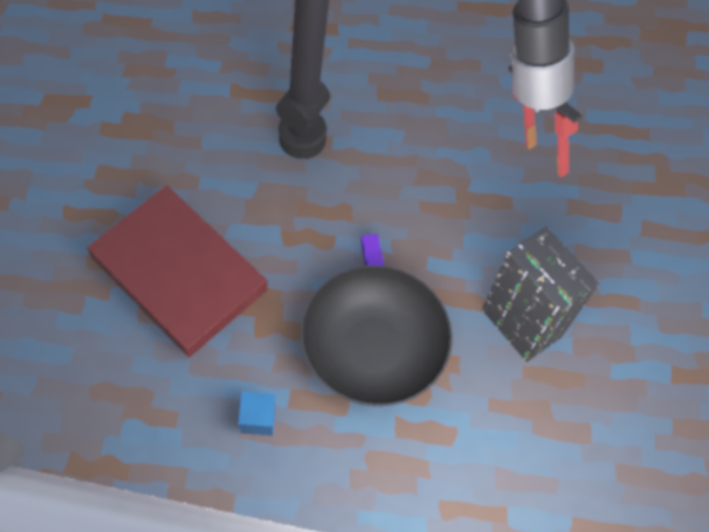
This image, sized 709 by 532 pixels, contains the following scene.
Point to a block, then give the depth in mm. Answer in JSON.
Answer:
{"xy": [371, 249], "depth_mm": 1227}

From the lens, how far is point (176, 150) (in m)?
1.30

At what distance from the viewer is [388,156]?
51.91 inches

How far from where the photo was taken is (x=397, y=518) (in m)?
1.09

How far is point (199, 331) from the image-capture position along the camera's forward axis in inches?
45.17

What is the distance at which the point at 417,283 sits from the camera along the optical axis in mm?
1184

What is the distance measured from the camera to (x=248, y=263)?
46.98 inches

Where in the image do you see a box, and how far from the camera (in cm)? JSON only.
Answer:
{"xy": [178, 270], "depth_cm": 118.3}

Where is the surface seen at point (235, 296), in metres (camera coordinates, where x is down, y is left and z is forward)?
(0.039, 0.153, 1.172)

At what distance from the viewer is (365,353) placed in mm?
1178

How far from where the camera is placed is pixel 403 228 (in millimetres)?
1267

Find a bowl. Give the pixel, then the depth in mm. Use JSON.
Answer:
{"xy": [376, 335], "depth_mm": 1191}
